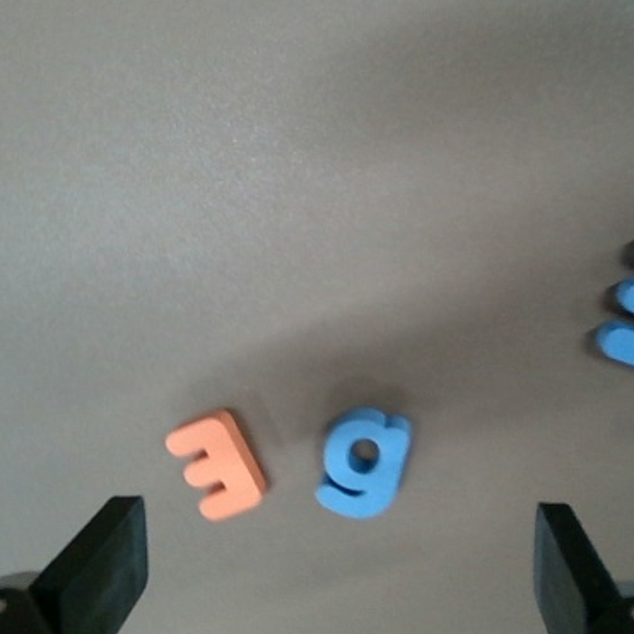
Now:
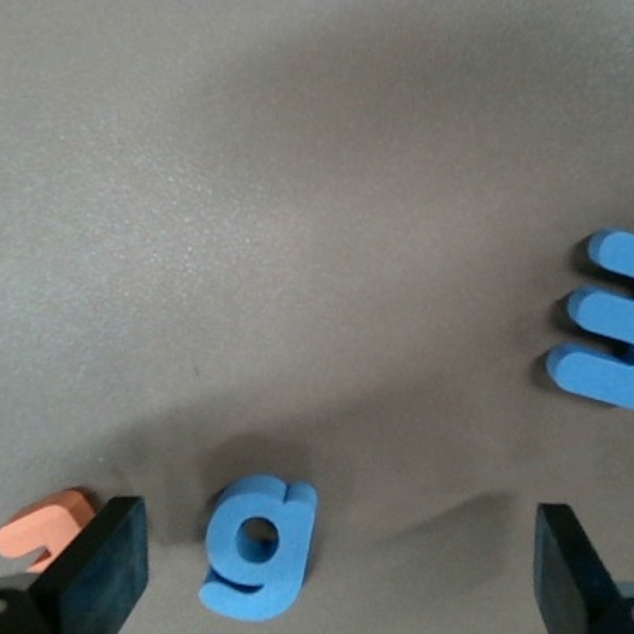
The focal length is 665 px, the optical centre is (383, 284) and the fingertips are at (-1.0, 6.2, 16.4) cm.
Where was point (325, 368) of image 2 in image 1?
[422, 325]
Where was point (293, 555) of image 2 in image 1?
[391, 469]
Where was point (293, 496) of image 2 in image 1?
[392, 424]
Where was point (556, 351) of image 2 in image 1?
[605, 326]
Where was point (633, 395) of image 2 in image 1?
out of view
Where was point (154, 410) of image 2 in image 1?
[284, 348]
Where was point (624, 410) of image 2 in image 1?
out of view
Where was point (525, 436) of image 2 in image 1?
[578, 391]
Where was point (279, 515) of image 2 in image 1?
[381, 438]
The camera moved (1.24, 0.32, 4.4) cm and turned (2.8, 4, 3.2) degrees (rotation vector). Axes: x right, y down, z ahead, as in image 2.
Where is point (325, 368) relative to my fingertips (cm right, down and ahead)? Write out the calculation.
Match in image 1: (422, 325)
Lens distortion: small
Without the rotation = (422, 325) rotated by (-2.8, -4, -3.2) degrees = (379, 357)
Parallax in x = 379 − 325 = 54 px
Pixels from centre = 379 − 383 = -4 px
Depth = (focal length × move right − pixels from centre × move ahead) / parallax = (665 × 1.24 − (-4) × 4.4) / 54 = (824.6 − (-17.6)) / 54 = 842.2 / 54 = 15.6 cm
Right of the camera = (x − centre x) × depth / focal length = (325 − 383) × 15.6 / 665 = -1.4 cm
Down from the camera = (y − centre y) × depth / focal length = (368 − 284) × 15.6 / 665 = 2.0 cm
Offset = (right, down, depth) − fingertips = (-1.4, 2.0, 15.6) − (-1.0, 6.2, 16.4) = (-0.4, -4.2, -0.8) cm
Is that point where the fingertips would close? no
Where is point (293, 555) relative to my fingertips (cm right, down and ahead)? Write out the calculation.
Match in image 1: (391, 469)
Lens distortion: small
Without the rotation = (391, 469) rotated by (-2.8, -4, -3.2) degrees = (356, 505)
Parallax in x = 356 − 293 = 63 px
Pixels from centre = 356 − 383 = -27 px
Depth = (focal length × move right − pixels from centre × move ahead) / parallax = (665 × 1.24 − (-27) × 4.4) / 63 = (824.6 − (-118.8)) / 63 = 943.4 / 63 = 15.0 cm
Right of the camera = (x − centre x) × depth / focal length = (293 − 383) × 15.0 / 665 = -2.0 cm
Down from the camera = (y − centre y) × depth / focal length = (555 − 284) × 15.0 / 665 = 6.1 cm
Offset = (right, down, depth) − fingertips = (-2.0, 6.1, 15.0) − (-1.0, 6.2, 16.4) = (-1.0, -0.1, -1.4) cm
Is that point where the fingertips would close? yes
